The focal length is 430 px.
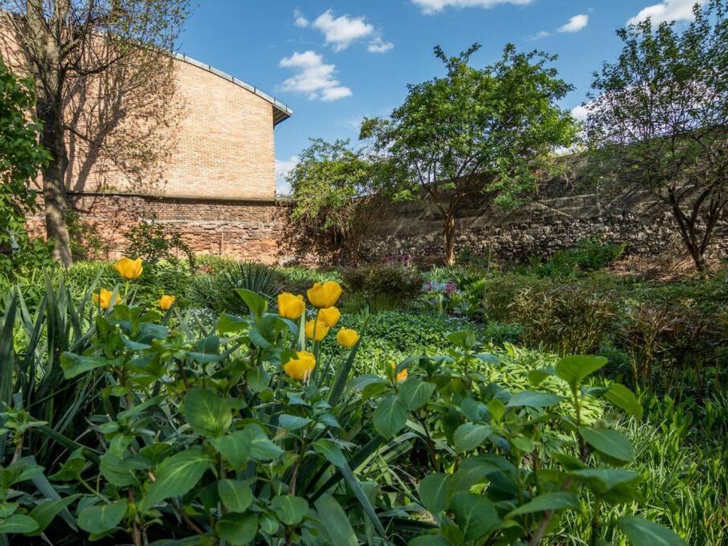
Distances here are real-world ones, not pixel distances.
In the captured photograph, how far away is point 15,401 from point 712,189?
10072mm

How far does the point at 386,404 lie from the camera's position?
808 mm

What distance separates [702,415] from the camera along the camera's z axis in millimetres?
3016

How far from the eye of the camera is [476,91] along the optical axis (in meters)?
11.8

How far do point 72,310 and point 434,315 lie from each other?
5296 mm

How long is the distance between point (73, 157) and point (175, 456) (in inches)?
610

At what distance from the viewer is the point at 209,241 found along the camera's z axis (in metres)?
15.1

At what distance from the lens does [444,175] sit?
497 inches

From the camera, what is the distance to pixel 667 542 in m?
0.53

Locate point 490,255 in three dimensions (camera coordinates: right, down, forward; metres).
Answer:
(3.60, -0.51, 12.38)

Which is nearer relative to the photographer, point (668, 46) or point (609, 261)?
point (668, 46)

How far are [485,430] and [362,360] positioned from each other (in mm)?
2809

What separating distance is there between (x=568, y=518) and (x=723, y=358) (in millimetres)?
2992

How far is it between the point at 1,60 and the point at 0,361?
5.31 meters

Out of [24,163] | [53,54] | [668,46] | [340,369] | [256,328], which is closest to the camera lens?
[256,328]

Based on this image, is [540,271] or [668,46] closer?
[668,46]

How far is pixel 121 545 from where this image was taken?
105 centimetres

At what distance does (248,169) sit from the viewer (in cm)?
1555

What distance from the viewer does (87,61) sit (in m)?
12.1

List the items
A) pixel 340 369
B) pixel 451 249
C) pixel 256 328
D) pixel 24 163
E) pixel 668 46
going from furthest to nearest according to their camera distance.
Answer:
1. pixel 451 249
2. pixel 668 46
3. pixel 24 163
4. pixel 340 369
5. pixel 256 328

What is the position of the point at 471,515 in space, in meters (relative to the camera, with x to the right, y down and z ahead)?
(0.15, 0.34, 0.61)

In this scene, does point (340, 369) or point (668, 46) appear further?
point (668, 46)

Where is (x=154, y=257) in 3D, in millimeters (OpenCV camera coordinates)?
(-3490, -267, 6961)
